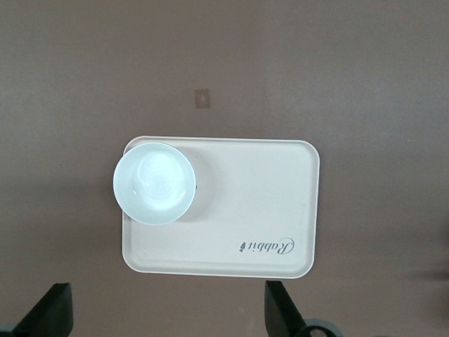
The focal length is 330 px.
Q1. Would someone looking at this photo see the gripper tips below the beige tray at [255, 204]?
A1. yes

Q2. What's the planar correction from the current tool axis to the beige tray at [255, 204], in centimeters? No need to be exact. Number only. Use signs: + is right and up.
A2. [11, -3]

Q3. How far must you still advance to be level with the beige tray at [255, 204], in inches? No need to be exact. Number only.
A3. 14

